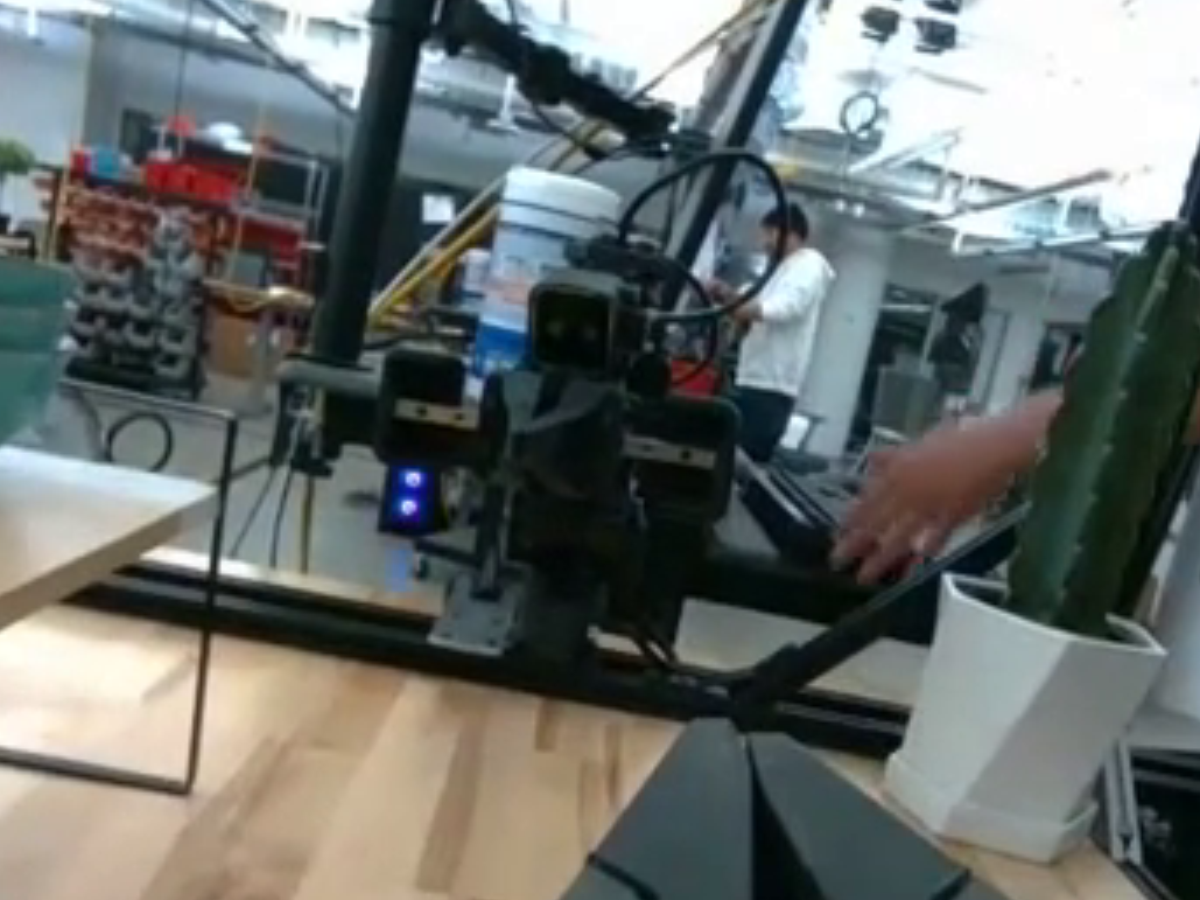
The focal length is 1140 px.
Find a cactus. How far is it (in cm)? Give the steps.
Position in the image: (1061, 607)
Edges: (1062, 405), (1186, 452)
Apparent size = sqrt((1186 - 1062)**2 + (452 - 405)**2) = 133 px
Physical size ~ 8.0 cm
Depth = focal length * physical size / apparent size = 1140 * 8.0 / 133 = 68.6 cm
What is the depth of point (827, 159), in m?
4.972
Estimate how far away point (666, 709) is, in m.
0.867
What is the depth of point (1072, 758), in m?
0.758
